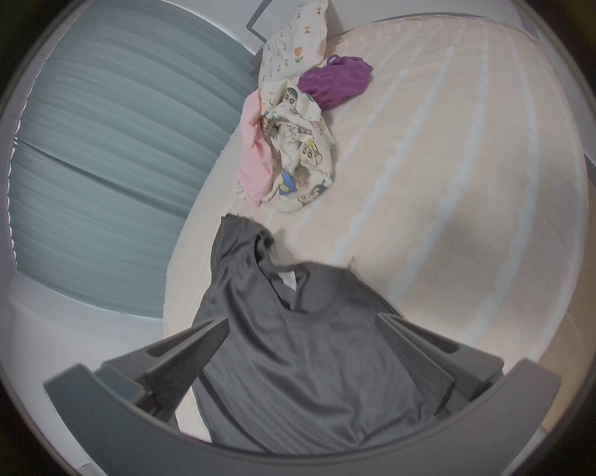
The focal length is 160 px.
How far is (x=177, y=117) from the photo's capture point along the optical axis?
0.918 m

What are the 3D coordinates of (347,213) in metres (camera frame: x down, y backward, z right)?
(-0.031, -0.193, 0.062)

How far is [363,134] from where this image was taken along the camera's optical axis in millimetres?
210

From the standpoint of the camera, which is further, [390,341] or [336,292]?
[336,292]

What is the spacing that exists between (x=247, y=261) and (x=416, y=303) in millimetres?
258

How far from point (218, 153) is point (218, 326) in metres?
1.598

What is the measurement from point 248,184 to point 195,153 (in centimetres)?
130.9

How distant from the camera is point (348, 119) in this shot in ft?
0.793

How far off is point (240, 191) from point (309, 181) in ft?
0.666

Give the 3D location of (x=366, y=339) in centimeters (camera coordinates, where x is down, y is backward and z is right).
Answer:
(9.6, -13.1, 6.6)

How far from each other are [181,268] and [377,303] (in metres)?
0.920

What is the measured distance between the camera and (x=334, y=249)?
0.622 ft

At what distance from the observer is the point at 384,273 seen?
0.144m

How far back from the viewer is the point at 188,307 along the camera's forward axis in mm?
501

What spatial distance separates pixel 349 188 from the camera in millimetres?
201

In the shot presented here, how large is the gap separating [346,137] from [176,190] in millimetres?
1581

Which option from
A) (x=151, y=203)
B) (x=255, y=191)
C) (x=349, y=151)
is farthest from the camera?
(x=151, y=203)

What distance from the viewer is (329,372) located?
0.139 meters

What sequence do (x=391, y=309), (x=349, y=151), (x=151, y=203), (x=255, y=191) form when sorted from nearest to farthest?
(x=391, y=309) → (x=349, y=151) → (x=255, y=191) → (x=151, y=203)

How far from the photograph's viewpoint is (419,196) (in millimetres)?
139

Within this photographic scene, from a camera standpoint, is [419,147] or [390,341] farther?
[419,147]

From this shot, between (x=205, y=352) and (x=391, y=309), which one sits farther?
(x=391, y=309)

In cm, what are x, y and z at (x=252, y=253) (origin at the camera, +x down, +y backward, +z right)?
(2.6, -25.8, -7.4)
